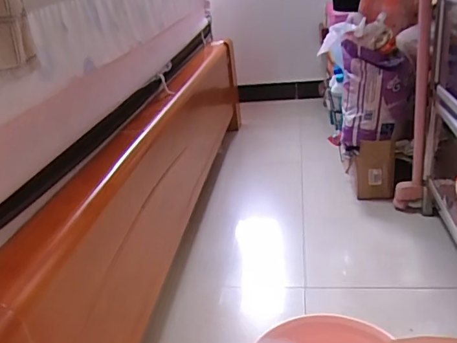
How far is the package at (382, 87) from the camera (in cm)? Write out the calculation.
Edges: (350, 40), (350, 147)
Actual size ≈ 34.7 cm
Size in pixels = 147 - 40 = 107 px
Focal length ≈ 440 px
Distance from the camera = focal length × actual size / size in pixels = 440 × 34.7 / 107 = 142.7 cm
